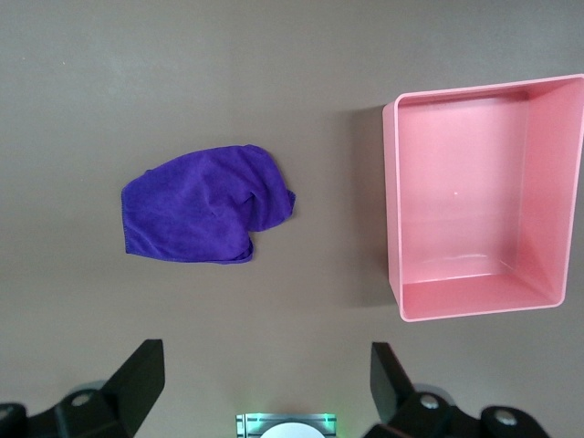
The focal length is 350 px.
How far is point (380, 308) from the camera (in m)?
0.628
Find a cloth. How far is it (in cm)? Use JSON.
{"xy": [192, 210], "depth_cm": 57.4}
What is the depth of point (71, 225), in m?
0.583
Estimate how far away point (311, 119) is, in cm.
53.9
